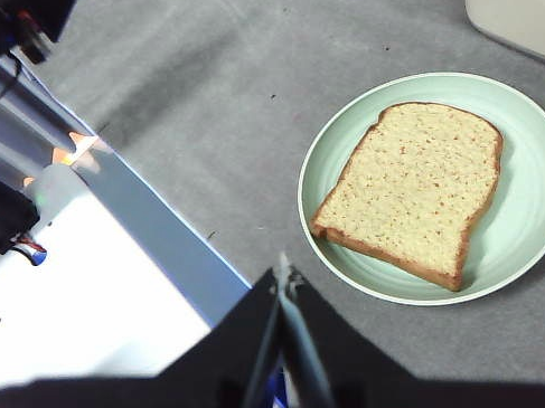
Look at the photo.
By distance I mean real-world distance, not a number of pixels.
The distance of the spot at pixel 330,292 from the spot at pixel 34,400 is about 34.6 cm.
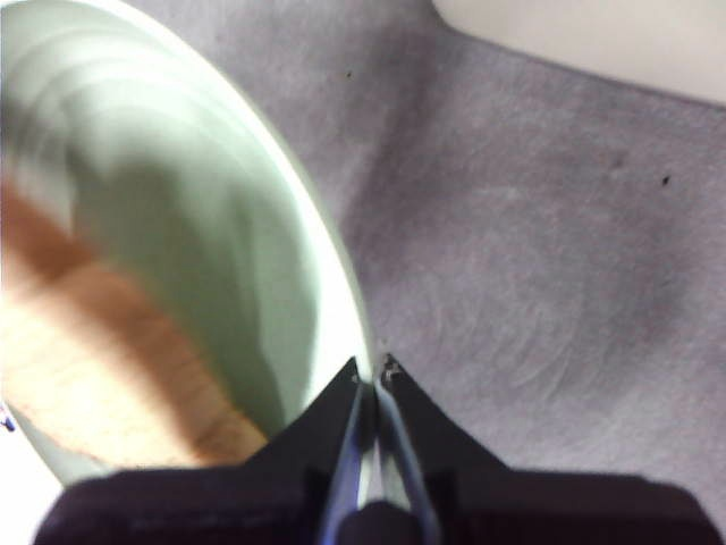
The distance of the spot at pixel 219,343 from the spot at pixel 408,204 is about 16.3 cm.
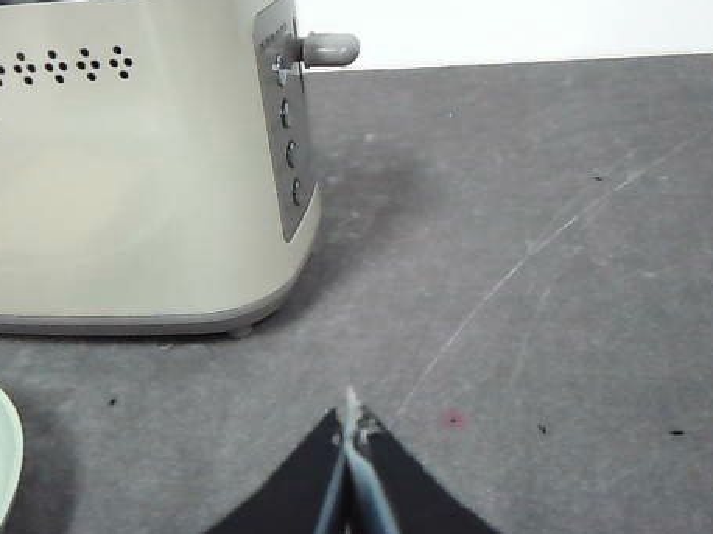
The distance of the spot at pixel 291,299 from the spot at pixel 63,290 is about 11.6 cm.
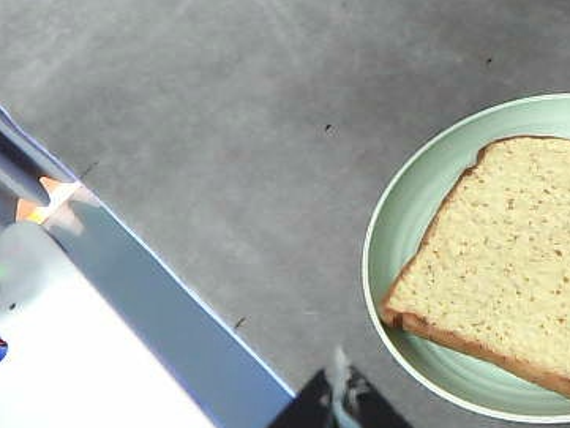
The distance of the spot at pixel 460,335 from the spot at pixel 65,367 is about 27.4 cm.
